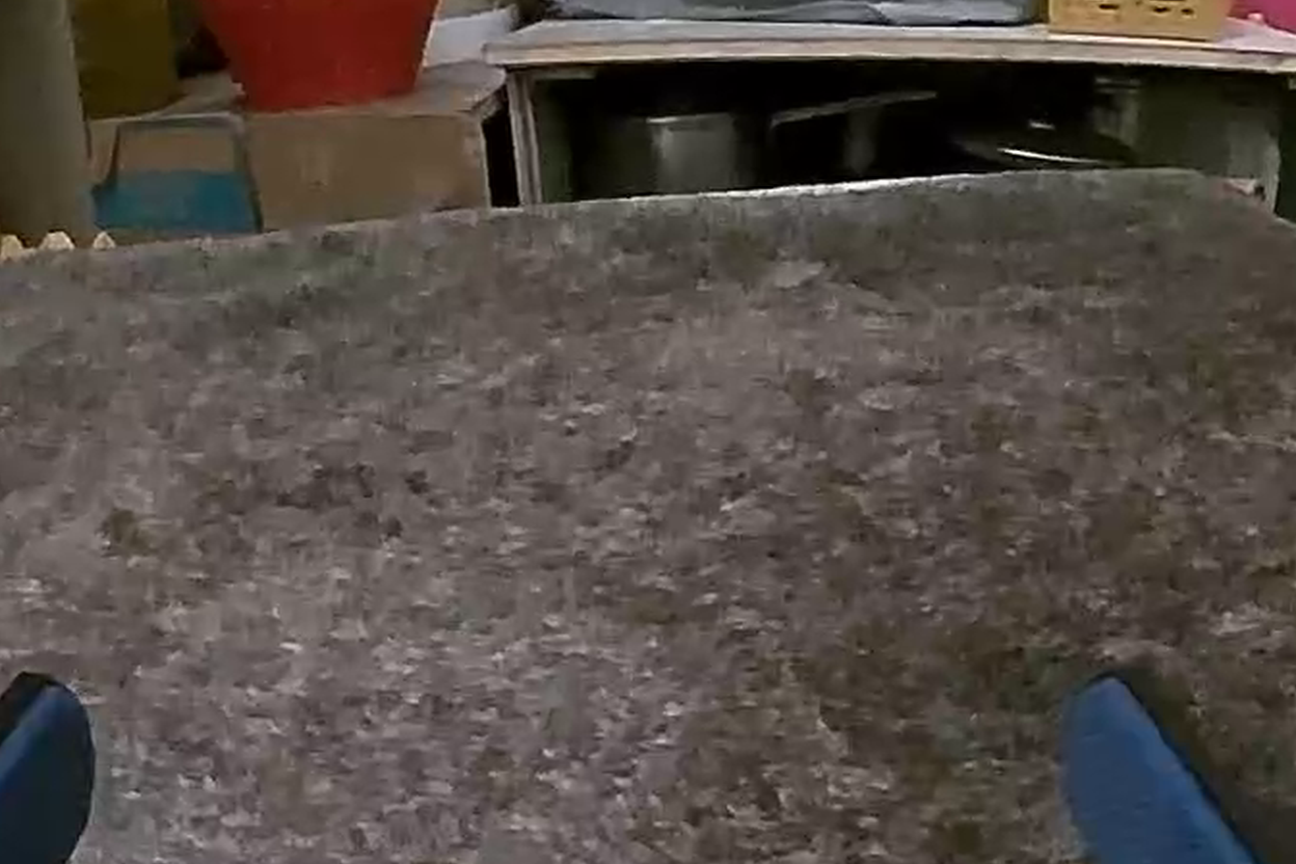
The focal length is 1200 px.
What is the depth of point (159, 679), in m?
0.273
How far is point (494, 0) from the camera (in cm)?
120.6
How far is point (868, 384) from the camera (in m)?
0.406
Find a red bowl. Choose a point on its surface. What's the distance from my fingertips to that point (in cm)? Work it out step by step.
Where the fingertips would meet: at (570, 665), depth ≈ 13.1 cm
Red bowl: at (309, 31), depth ≈ 94.9 cm
Ahead = object depth - fingertip depth = 94.9 - 13.1 = 81.8 cm
Right of the fingertips ≈ -21.8 cm
Down from the fingertips ≈ -30.2 cm
Straight-line distance = √(ahead² + right² + down²) = √(81.8² + (-21.8)² + (-30.2)²) = 89.9 cm
